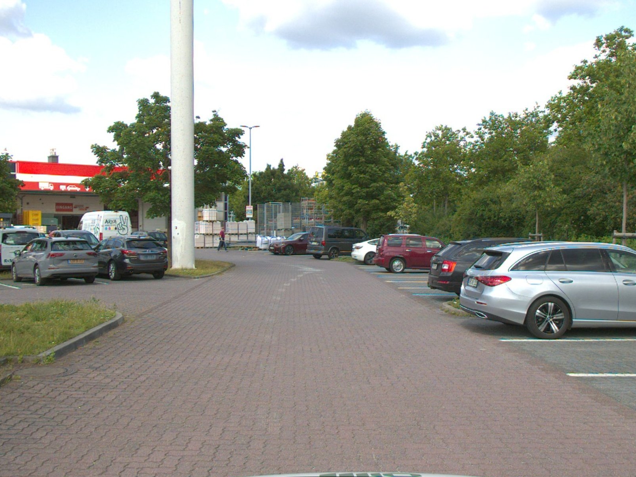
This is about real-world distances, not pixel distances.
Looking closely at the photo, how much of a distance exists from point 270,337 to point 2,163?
18.5 meters

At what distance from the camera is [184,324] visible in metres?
11.2

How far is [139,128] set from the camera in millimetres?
25943

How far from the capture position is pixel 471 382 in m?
6.82

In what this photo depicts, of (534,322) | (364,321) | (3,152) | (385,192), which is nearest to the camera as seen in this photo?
(534,322)

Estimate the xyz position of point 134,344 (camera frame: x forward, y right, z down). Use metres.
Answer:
(9.11, -2.58, 1.42)

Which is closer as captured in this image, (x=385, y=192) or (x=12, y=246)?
(x=12, y=246)

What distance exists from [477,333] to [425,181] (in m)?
58.6

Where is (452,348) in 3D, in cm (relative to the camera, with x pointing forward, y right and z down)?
(890, 187, 146)

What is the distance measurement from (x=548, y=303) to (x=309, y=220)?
54534mm

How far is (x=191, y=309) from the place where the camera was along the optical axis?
1336 centimetres

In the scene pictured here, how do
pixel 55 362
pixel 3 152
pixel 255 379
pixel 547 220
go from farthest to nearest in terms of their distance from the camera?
pixel 547 220
pixel 3 152
pixel 55 362
pixel 255 379

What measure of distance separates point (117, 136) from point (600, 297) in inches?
872

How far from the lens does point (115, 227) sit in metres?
38.6

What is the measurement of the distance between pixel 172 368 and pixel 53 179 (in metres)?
76.7

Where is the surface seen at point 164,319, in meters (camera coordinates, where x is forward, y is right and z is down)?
(11.74, -2.78, 1.40)

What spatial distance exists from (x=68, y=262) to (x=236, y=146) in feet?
36.5

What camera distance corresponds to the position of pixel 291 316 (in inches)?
487

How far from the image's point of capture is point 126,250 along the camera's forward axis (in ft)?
71.7

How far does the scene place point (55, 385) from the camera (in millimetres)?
6586

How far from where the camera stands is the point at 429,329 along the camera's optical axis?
10800 millimetres

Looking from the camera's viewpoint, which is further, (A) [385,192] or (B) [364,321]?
(A) [385,192]

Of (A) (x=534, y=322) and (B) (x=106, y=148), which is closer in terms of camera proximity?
(A) (x=534, y=322)
